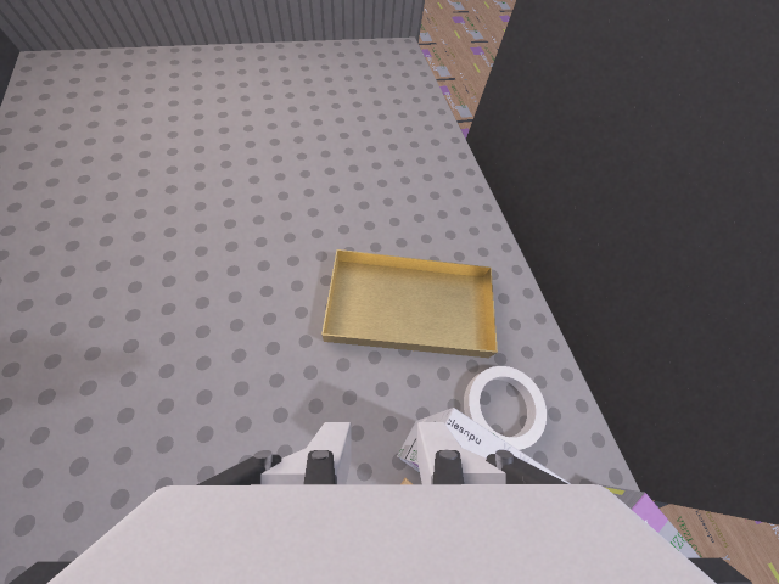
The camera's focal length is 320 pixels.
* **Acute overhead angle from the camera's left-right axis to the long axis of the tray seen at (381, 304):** 4 deg
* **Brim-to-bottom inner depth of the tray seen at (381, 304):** 0.031 meters
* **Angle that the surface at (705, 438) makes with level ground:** 90 deg
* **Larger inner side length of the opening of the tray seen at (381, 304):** 0.238 meters
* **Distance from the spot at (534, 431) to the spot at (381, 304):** 0.267 meters
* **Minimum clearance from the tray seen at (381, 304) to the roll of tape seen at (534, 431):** 0.017 meters
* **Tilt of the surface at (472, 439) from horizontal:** 0 deg
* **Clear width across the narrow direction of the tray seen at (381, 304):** 0.133 meters
